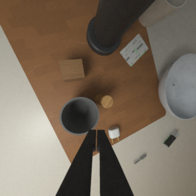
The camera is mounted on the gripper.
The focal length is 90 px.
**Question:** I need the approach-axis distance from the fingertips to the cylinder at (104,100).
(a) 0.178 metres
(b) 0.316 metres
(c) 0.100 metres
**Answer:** c

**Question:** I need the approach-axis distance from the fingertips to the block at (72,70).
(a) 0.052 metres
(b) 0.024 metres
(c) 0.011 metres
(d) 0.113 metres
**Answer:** d

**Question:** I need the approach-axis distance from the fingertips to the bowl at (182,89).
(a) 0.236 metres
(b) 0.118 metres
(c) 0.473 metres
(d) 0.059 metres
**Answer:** a

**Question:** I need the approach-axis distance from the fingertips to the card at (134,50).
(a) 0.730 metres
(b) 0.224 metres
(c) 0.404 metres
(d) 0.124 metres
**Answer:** b

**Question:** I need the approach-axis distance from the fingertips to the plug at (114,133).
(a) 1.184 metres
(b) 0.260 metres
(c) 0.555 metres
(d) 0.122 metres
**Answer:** d

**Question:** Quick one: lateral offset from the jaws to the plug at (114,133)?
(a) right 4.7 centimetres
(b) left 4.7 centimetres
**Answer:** a

